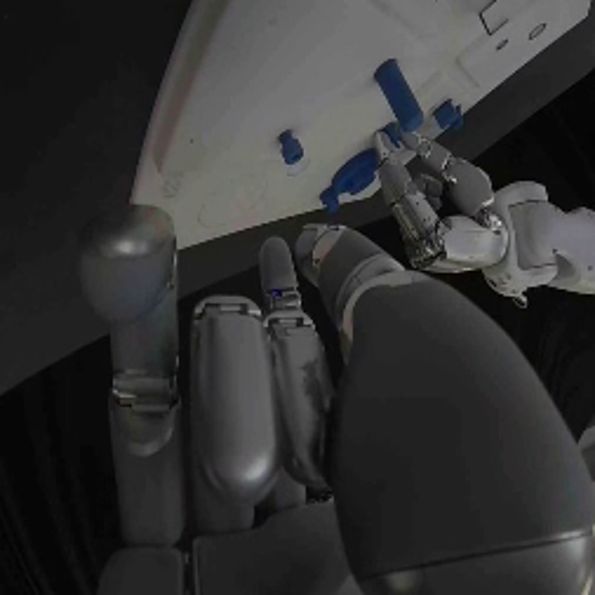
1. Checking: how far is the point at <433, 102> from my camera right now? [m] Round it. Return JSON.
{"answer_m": 0.27}
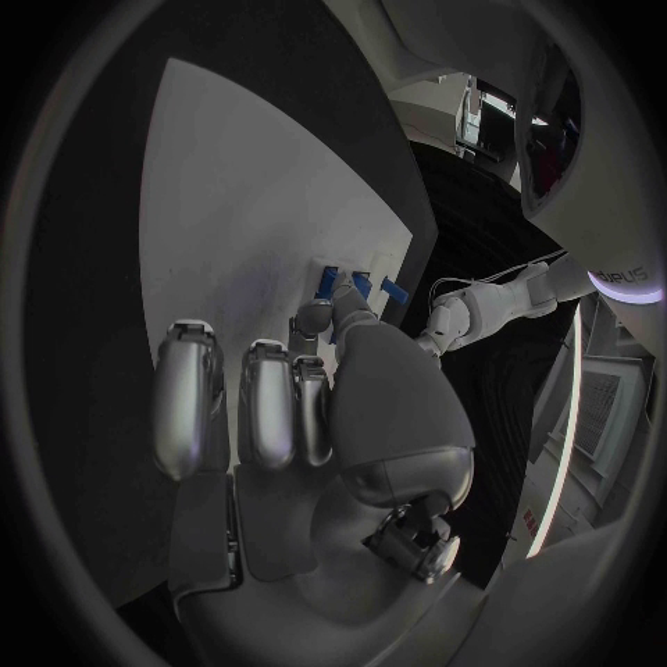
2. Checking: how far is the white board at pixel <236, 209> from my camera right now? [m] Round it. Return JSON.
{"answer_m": 0.08}
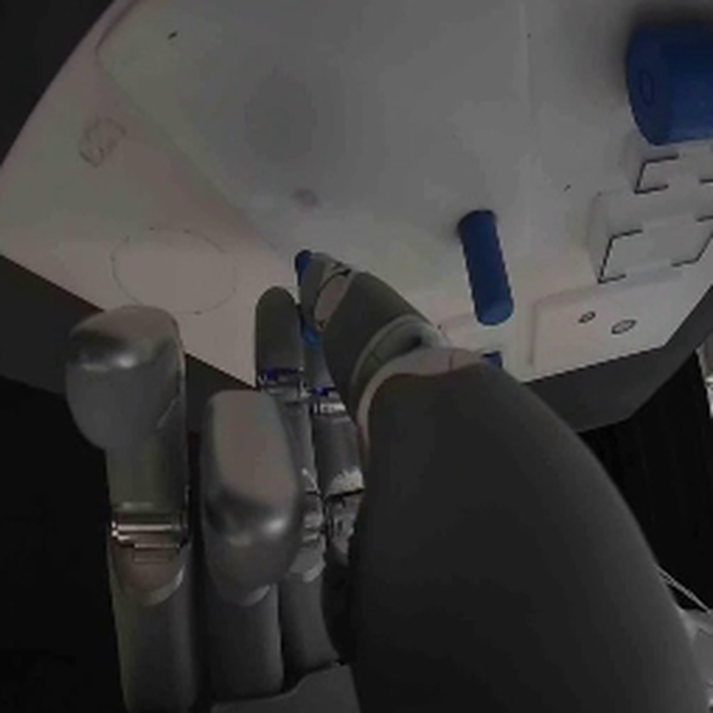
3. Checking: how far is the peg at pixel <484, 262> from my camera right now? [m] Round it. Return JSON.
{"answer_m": 0.14}
